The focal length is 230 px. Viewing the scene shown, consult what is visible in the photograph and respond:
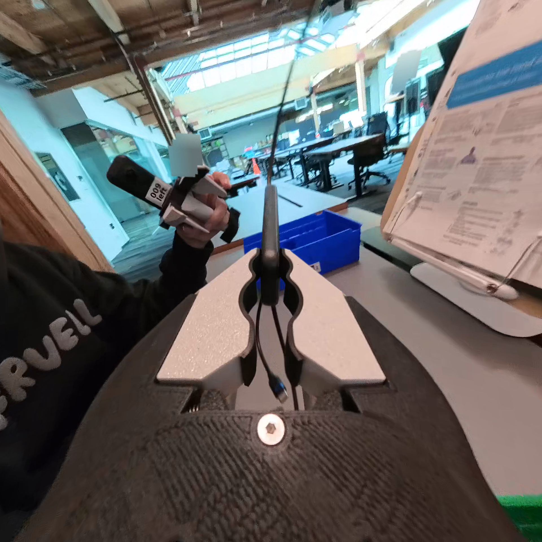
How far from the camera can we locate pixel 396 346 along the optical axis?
0.073m

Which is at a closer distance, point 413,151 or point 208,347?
point 208,347

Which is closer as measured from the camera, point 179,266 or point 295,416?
point 295,416

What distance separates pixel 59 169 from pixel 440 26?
7997mm

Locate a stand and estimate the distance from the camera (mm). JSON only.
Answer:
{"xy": [471, 300], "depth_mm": 395}

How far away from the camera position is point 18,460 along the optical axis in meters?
0.260

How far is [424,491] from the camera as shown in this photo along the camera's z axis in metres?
0.041

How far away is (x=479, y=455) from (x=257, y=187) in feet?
13.266

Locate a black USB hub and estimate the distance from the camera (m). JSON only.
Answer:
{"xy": [269, 229], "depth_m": 0.136}

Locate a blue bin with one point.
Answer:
[322, 237]

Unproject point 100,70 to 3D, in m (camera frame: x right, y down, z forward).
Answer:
(-3.035, -3.568, 4.051)

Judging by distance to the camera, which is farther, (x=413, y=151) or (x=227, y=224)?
(x=413, y=151)

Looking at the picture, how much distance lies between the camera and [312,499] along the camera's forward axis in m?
0.041

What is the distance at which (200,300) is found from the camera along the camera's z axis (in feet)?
0.299

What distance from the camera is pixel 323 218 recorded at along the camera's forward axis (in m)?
0.742

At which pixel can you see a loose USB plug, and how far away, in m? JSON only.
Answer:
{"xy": [280, 394], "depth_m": 0.327}

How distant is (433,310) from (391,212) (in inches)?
8.19

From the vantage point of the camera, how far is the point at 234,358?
0.226 ft

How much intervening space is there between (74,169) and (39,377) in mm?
5684

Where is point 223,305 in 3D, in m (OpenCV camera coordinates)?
(-0.018, 0.013, 0.088)

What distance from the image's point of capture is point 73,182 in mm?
4164
